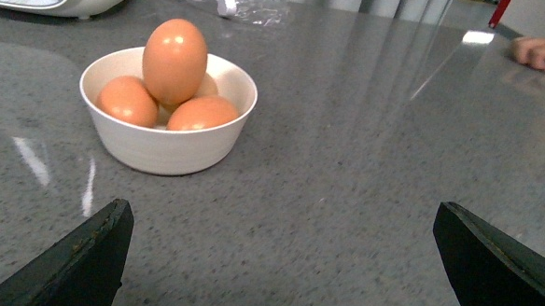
<question>Suppose the white bowl located at (x=160, y=151) gets flicked horizontally so it leaves the picture as soon as possible. Does it go left or right?
A: right B: left</question>
<answer>B</answer>
<question>If this photo were rotated 90 degrees clockwise, would the egg located at (x=125, y=99) end up nearer the top or bottom?
A: top B: bottom</question>
<answer>A</answer>
